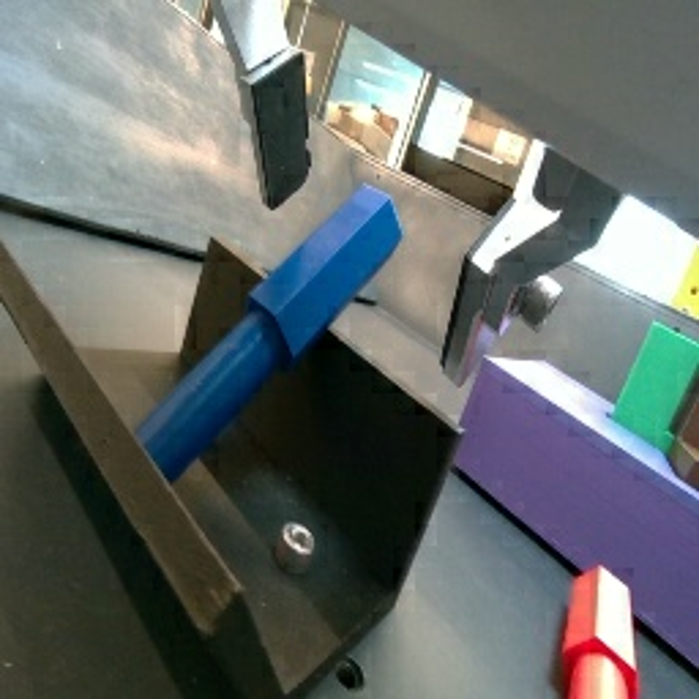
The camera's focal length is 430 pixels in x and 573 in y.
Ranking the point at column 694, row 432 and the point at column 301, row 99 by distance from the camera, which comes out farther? The point at column 694, row 432 is more distant.
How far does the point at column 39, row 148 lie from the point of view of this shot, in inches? The point at column 39, row 148 sits about 10.4 inches away.
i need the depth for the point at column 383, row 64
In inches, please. Roughly 85.8 inches.
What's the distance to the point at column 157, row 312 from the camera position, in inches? Maybe 9.2 inches.
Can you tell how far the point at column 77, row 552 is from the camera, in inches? 3.8 inches from the camera.
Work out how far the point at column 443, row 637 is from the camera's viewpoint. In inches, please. Roughly 5.2 inches.
